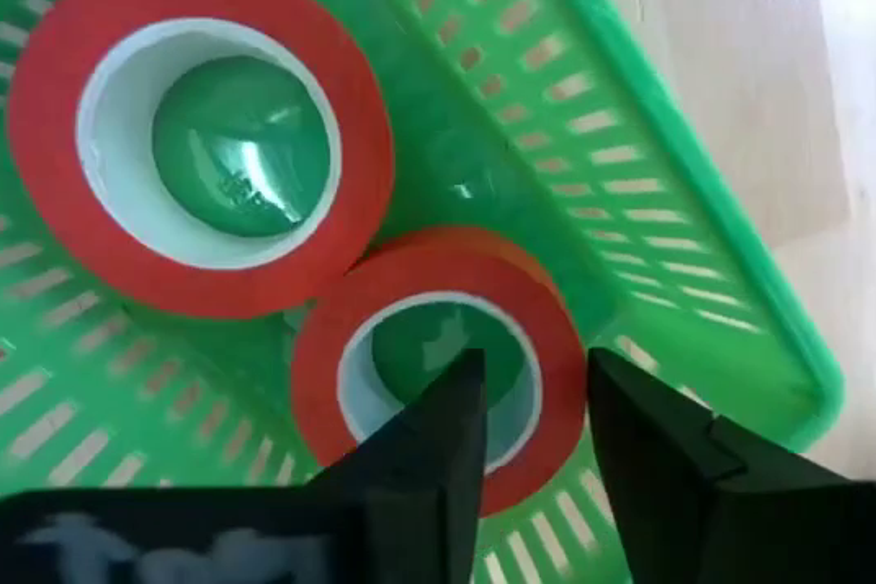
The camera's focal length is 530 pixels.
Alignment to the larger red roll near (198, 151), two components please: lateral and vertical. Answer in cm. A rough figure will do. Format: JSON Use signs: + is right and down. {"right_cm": -7, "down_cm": -4}
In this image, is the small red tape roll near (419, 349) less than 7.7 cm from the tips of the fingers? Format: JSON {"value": true}
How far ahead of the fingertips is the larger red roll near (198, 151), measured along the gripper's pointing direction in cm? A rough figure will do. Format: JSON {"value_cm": 2}
